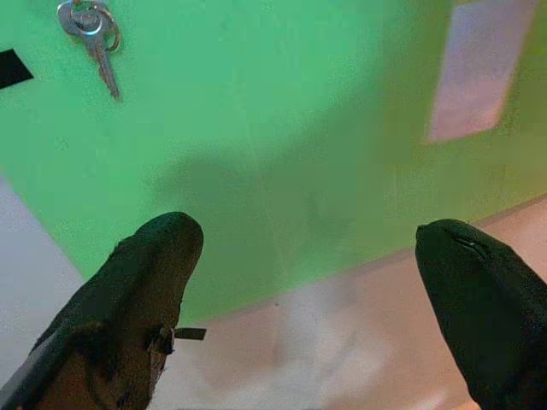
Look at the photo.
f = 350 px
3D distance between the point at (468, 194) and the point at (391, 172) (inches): 3.9
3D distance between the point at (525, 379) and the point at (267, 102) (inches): 7.9
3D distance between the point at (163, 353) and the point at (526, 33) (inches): 12.6
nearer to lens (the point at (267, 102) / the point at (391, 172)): point at (267, 102)
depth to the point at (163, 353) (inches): 3.0
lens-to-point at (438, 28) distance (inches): 9.2
